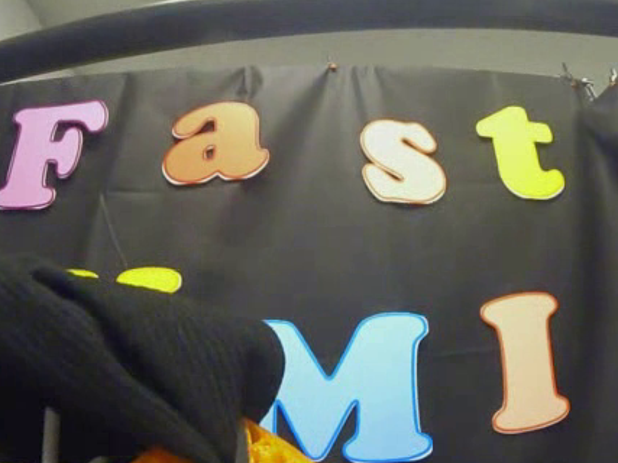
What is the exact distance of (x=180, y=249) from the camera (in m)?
0.830

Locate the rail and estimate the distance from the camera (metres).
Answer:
(340, 3), 0.119 metres

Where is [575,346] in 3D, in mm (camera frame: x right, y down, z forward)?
(512, 241, 752)

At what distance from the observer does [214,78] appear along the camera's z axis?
106.7 cm

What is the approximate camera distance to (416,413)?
69.9 cm

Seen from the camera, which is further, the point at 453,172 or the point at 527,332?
the point at 453,172

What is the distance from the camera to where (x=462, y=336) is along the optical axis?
2.507ft

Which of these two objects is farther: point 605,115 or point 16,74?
point 605,115

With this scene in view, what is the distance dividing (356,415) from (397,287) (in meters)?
0.261

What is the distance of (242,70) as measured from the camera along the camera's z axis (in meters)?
1.086

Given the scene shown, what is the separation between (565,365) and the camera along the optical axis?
2.412ft

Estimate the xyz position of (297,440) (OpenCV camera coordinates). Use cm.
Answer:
(-0.6, 37.7, 67.3)

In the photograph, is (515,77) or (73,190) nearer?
(73,190)

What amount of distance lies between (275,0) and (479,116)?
1020mm

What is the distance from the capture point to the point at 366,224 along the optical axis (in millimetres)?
871

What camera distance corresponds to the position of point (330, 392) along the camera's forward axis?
0.714m

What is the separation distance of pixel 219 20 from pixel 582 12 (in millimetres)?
114

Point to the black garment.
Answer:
(94, 343)

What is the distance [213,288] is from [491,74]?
0.925 m
